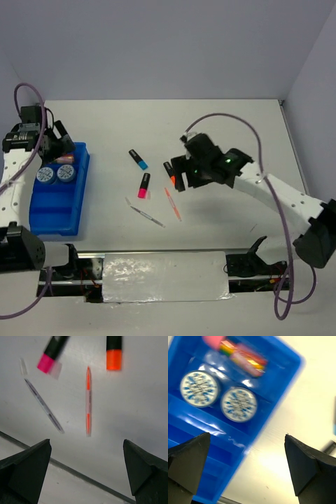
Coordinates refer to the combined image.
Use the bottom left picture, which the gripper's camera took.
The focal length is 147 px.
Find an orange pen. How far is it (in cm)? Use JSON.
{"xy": [88, 401], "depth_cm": 30.2}
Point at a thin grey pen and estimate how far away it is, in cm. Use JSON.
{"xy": [43, 405], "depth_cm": 32.7}
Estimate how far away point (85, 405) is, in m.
0.309
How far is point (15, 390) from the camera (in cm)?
33.7
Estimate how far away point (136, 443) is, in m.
0.307
